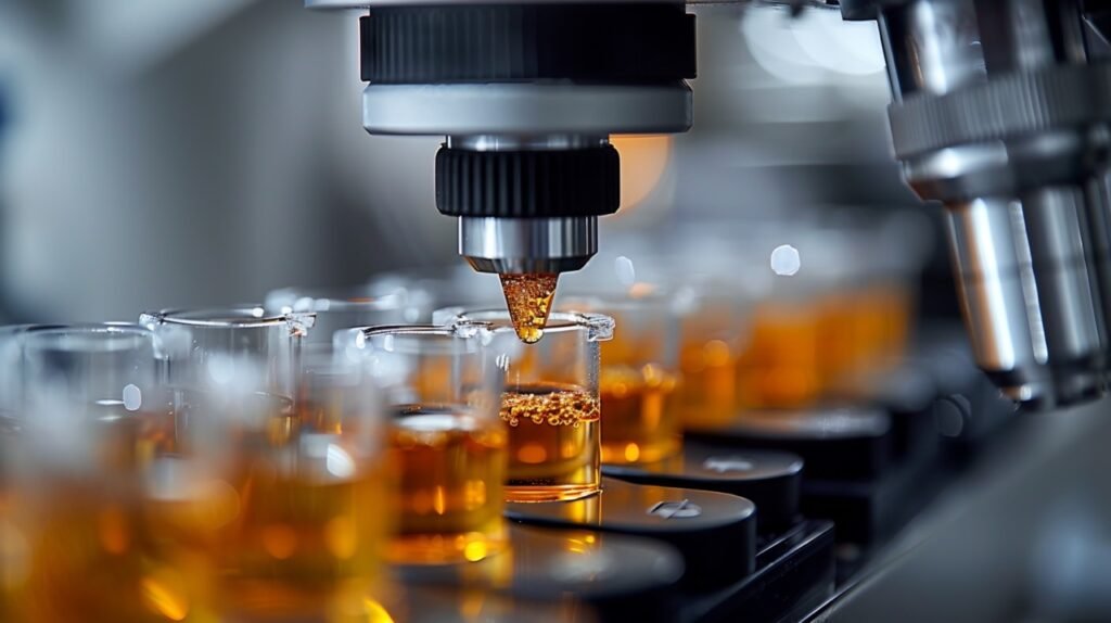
[request] Okay, and how long is the silver metal housing near (526, 107)? A rough figure will do.
[reply] 2 inches.
[request] the droplet hanging from nozzle near (528, 302) or the glass beaker near (88, 480) nearer to camera
[reply] The glass beaker.
[request] From the camera, how far is the black knurled cap near (526, 182)? A rough figure will do.
[reply] 12 inches.
[request] Say which is physically larger, the droplet hanging from nozzle near (528, 302) or the glass beaker near (88, 480).
[reply] The glass beaker.
